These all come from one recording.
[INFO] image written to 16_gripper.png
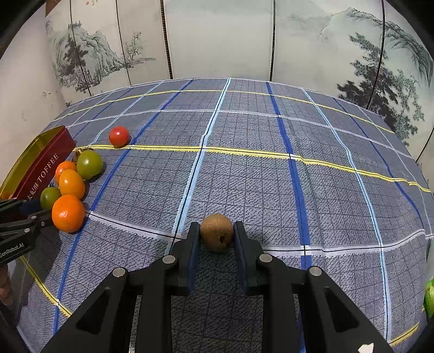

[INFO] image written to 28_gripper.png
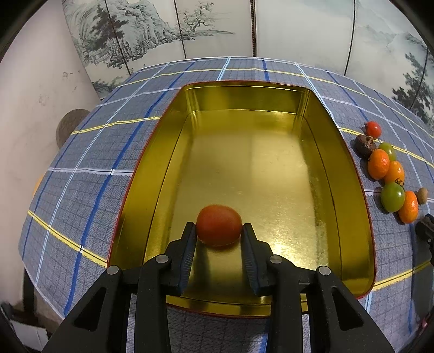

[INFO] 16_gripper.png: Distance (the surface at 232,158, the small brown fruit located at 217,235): 10.0 cm
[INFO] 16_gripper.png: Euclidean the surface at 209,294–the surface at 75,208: 14.3 cm
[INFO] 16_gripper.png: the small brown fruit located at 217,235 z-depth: 10.4 cm
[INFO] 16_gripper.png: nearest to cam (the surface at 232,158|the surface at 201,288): The surface at 201,288
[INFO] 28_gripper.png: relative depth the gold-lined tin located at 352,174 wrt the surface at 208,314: 3.3 cm
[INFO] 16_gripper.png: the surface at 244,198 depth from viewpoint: 14.8 cm
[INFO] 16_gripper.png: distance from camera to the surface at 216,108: 26.7 cm
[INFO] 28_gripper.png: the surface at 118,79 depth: 101.1 cm
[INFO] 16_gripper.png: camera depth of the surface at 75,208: 11.8 cm
